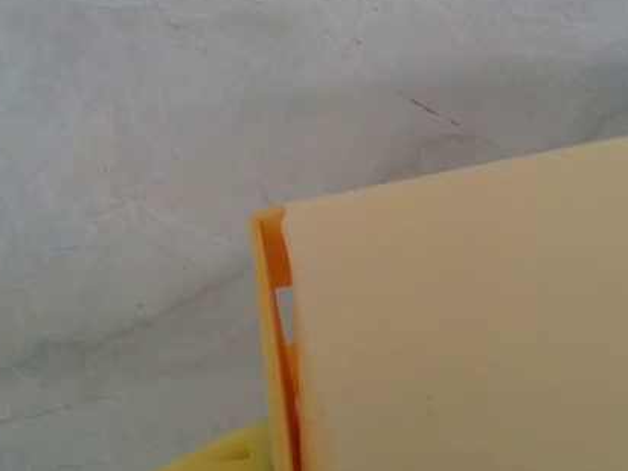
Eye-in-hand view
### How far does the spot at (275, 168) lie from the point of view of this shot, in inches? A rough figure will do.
Around 7 in.

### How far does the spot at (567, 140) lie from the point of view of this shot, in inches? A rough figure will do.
Around 7 in.

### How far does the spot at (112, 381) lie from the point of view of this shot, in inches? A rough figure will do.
Around 6 in.

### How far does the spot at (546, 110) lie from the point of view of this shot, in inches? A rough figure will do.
Around 8 in.

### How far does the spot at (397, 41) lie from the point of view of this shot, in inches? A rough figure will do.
Around 8 in.

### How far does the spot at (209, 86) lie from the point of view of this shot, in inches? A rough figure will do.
Around 8 in.

